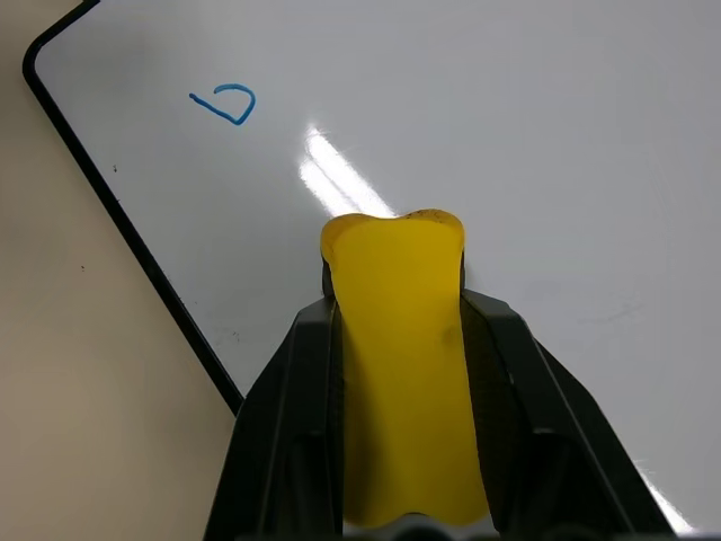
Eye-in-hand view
Camera distance of pixel 513,387 (inches)? Digits only.

2.6

Camera distance of pixel 187,99 (inches)? Digits only.

6.0

Camera distance of pixel 114,223 (inches)? Digits only.

5.6

Camera distance of pixel 367,168 (inches)? Digits only.

5.5

Camera distance of pixel 107,129 (inches)? Digits only.

6.0

